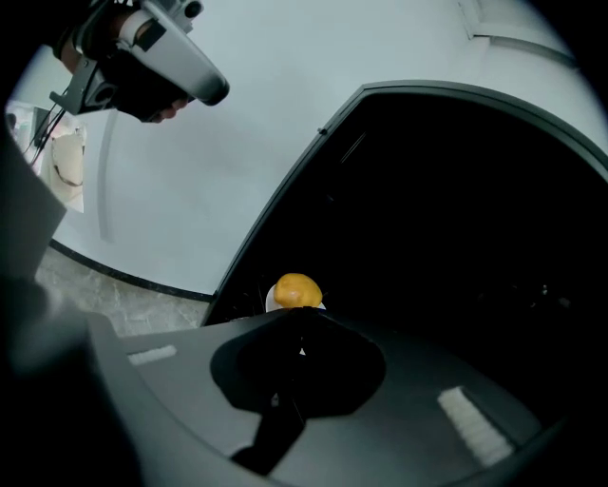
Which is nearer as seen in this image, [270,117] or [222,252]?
[270,117]

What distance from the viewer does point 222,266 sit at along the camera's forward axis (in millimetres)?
591

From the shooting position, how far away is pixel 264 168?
0.41 m

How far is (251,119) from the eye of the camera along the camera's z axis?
30.8 cm

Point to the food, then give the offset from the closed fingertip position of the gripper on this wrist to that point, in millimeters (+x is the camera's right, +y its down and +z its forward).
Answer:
[296,289], offset (-5, 29, 126)

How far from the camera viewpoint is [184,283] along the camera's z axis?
58.1cm

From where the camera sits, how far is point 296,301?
228 mm

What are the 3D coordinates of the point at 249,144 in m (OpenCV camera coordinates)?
(-0.156, -0.275, 0.348)

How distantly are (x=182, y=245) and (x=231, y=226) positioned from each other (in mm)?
221

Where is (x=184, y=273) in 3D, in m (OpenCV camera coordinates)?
(-0.553, 0.151, 0.542)

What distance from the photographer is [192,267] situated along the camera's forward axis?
53.8cm

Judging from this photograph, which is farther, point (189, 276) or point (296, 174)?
point (189, 276)

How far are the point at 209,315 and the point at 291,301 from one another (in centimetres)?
27.2

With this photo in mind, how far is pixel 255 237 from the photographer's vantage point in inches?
8.92

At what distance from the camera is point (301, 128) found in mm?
366

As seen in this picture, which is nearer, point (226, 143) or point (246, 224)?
point (226, 143)

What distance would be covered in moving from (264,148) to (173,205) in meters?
0.35

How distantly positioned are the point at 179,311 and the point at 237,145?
0.85m
